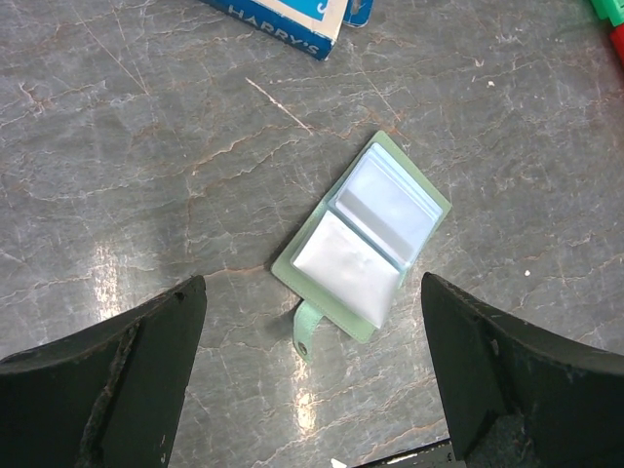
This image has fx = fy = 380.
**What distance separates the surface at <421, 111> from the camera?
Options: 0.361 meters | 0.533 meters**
0.361 meters

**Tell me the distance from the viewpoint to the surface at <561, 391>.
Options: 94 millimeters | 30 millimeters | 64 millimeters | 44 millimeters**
64 millimeters

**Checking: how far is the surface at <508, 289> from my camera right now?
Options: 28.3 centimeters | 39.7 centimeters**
39.7 centimeters

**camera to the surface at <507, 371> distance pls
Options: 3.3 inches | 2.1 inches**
3.3 inches

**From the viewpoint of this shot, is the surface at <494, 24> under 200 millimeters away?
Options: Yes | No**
No

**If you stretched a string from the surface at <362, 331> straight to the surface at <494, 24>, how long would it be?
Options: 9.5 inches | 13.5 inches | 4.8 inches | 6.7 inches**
13.5 inches

